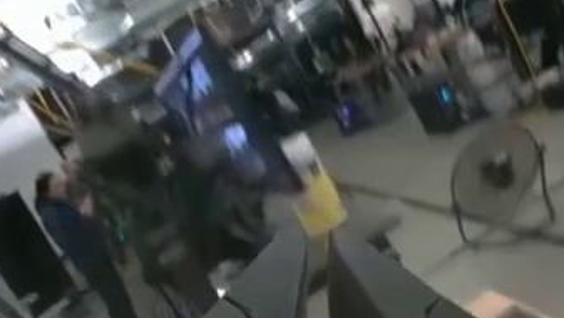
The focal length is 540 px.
What's the distance to the point at x=310, y=205 from the camera position? A rough figure will do.
=> 1.2 metres
How far off is the point at x=511, y=9 from whoever took this picture? A rough figure will do.
=> 5.1 metres
Of the point at x=318, y=191 and the point at x=497, y=151, which lies nearer to the camera?
=> The point at x=318, y=191
How far is the point at x=549, y=288 from where the picture was taken? A rough figure will do.
=> 2.5 metres
